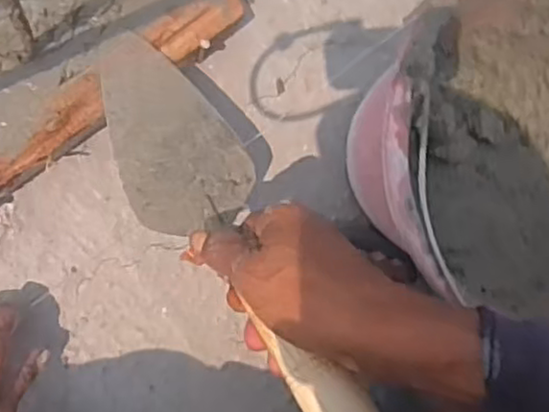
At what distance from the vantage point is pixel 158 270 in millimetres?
555

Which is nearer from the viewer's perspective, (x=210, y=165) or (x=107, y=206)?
(x=210, y=165)

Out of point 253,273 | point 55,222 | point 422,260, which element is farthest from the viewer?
point 55,222

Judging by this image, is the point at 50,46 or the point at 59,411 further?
the point at 59,411

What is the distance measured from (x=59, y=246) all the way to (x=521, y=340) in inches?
13.95

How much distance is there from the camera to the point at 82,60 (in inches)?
18.91

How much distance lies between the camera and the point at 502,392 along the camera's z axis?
0.32 metres

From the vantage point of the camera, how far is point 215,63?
0.57 meters

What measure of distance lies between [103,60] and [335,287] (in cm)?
25.7

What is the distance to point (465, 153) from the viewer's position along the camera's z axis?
559 millimetres

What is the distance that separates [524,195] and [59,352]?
38.3cm

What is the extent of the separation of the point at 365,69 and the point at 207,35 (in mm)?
144

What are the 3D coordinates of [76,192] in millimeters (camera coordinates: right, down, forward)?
(-165, -10, 535)

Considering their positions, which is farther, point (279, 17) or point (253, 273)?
point (279, 17)

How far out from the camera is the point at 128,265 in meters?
0.55

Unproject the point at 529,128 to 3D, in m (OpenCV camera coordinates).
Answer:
(0.195, -0.063, 0.575)

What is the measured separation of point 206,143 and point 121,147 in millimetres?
61

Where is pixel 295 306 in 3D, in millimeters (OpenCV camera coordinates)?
(8, 49, 342)

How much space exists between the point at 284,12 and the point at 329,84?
7.4 cm

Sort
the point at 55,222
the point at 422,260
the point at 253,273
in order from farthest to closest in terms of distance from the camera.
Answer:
the point at 55,222
the point at 422,260
the point at 253,273

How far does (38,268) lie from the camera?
0.53 meters

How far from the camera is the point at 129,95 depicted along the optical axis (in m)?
0.48

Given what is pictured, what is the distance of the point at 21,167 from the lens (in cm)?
46.6
